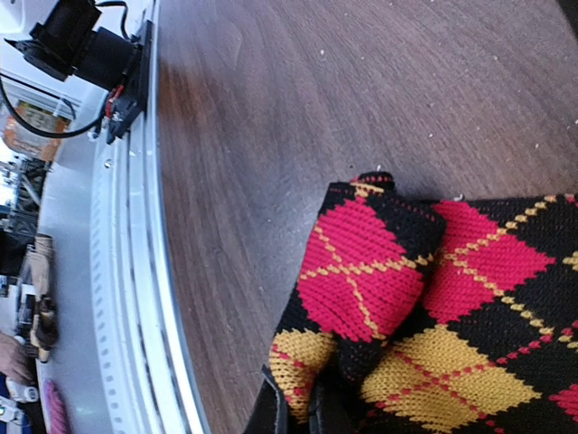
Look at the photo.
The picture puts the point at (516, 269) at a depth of 66 mm.
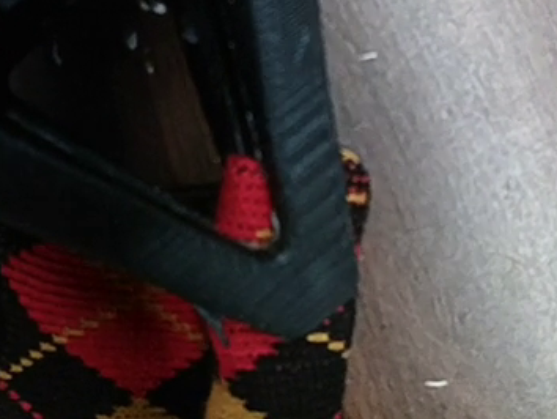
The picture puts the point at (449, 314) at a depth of 97 mm.
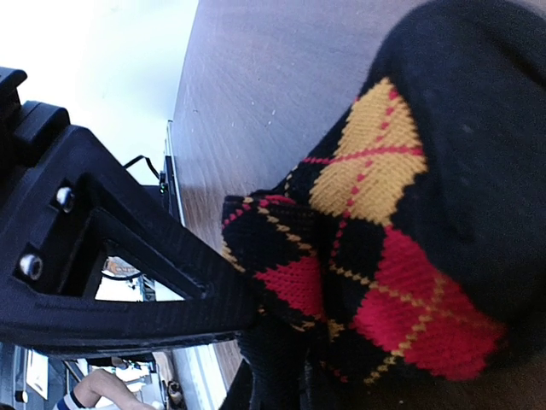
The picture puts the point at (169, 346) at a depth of 73 mm.
